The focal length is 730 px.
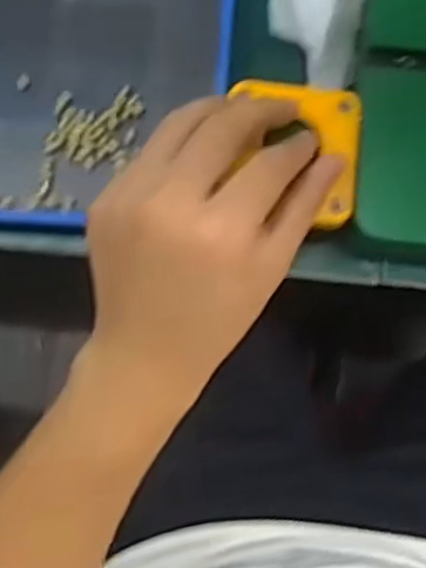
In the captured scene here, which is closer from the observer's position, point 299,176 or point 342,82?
point 299,176

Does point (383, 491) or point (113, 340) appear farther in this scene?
point (383, 491)

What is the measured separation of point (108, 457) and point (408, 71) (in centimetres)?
24.2

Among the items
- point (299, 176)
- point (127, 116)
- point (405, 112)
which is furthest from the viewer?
point (127, 116)

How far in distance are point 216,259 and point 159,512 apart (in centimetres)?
34.9

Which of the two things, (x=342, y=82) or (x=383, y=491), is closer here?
(x=342, y=82)

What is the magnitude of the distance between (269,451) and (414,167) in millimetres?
309

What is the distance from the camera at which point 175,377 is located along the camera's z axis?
34.3 centimetres

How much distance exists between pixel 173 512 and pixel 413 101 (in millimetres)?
375

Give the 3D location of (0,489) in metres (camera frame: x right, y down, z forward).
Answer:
(-0.101, 0.097, 0.382)

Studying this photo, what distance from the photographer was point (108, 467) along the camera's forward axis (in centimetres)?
37.2

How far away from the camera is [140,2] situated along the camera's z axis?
42.3 centimetres

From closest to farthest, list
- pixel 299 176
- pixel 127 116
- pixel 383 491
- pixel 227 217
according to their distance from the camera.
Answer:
pixel 227 217 → pixel 299 176 → pixel 127 116 → pixel 383 491

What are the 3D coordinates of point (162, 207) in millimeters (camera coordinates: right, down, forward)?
(-20, -31, 297)

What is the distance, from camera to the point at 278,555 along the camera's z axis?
0.491m

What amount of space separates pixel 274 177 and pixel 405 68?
10.8 cm

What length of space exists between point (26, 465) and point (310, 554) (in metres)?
0.208

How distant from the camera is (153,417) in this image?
0.358m

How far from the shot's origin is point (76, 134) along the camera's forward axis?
0.414 metres

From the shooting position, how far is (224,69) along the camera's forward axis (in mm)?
385

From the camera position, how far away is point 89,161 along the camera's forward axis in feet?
1.353

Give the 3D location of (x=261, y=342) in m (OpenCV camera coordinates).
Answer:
(0.040, 0.046, 0.607)

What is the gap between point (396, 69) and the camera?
364 millimetres
